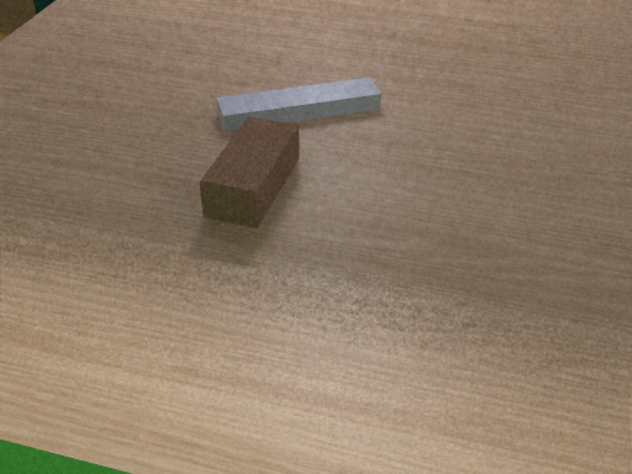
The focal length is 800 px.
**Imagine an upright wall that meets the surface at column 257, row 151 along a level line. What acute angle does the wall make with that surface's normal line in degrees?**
0

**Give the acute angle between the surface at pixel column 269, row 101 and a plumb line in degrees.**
90

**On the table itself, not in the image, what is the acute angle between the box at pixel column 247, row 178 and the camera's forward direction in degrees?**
17

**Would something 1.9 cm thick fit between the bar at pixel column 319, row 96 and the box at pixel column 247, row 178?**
yes

